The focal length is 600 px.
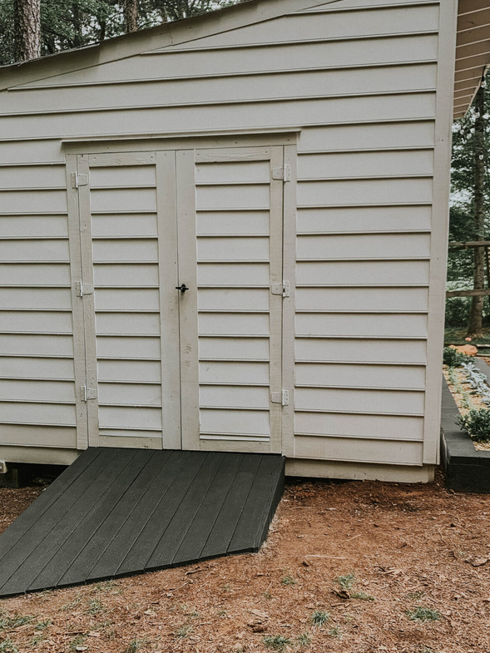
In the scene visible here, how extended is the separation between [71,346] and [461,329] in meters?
14.3

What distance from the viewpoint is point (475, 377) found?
6726 mm

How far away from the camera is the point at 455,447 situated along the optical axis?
14.1ft

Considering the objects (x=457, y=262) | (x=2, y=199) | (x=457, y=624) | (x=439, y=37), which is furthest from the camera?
(x=457, y=262)

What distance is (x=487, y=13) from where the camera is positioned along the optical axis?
452 centimetres

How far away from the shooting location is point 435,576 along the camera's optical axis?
301 centimetres

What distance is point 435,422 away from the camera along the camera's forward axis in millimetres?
4163

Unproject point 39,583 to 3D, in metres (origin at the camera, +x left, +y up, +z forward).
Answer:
(1.08, -1.35, 3.07)

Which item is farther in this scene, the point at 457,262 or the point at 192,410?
the point at 457,262

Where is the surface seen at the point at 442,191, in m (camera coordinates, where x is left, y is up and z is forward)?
(-1.32, 0.90, 4.08)

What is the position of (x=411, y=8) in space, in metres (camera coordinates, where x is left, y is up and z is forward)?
(-1.09, 2.07, 4.07)

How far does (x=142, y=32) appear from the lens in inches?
173

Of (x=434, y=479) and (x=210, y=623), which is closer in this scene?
(x=210, y=623)

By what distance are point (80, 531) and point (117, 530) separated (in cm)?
23

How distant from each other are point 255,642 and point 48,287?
3.21m

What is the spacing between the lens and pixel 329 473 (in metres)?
4.42

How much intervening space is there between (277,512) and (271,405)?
2.63 ft

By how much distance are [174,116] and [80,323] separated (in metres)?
1.69

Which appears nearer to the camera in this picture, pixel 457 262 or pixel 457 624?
pixel 457 624

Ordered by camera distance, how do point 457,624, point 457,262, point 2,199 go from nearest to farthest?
point 457,624 → point 2,199 → point 457,262

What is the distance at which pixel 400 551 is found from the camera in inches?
131

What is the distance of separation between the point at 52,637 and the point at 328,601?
128 cm

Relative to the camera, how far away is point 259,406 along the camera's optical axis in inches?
174
